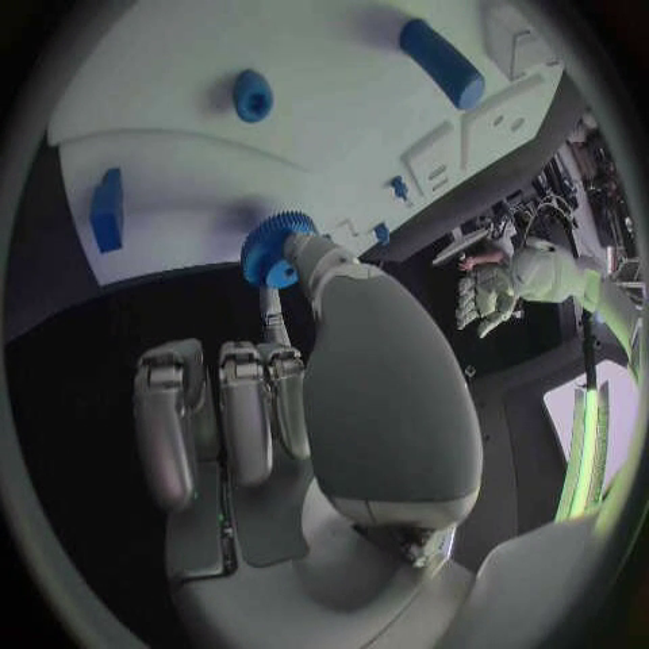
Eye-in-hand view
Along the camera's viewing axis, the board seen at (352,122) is 3.2 in out.
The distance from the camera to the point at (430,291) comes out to 84.5 in.
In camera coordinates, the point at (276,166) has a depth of 3.9 in.
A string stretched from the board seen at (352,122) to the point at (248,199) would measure 3.2 in.
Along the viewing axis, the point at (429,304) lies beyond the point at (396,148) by 80.2 in.
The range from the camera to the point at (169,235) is 3.9 in.
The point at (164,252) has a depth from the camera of 4.2 in.
